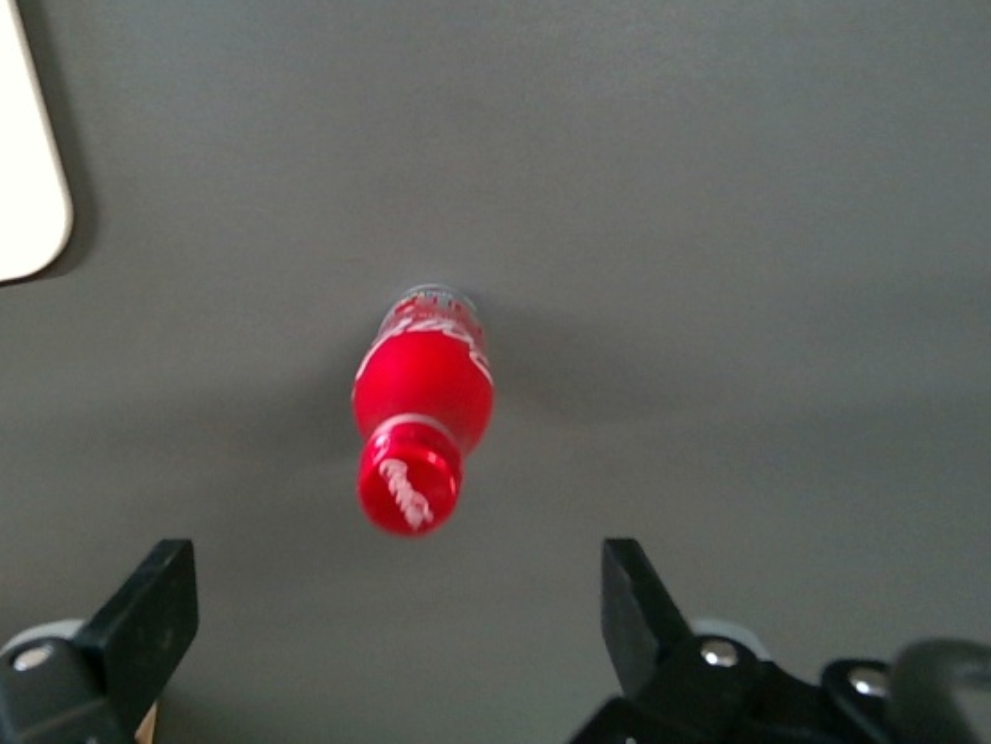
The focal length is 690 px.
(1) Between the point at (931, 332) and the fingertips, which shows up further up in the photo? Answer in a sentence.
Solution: In the photo, the point at (931, 332) appears further up.
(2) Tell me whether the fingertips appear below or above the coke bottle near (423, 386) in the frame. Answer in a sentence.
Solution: The fingertips appear below the coke bottle near (423, 386) in the frame.
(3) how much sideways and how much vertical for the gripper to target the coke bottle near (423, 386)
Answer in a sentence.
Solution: The planar move that aligns the end effector with the coke bottle near (423, 386) is 6 mm right and 26 mm up.
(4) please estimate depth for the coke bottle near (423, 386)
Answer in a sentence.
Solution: The distance from the camera to the coke bottle near (423, 386) is 203 mm.
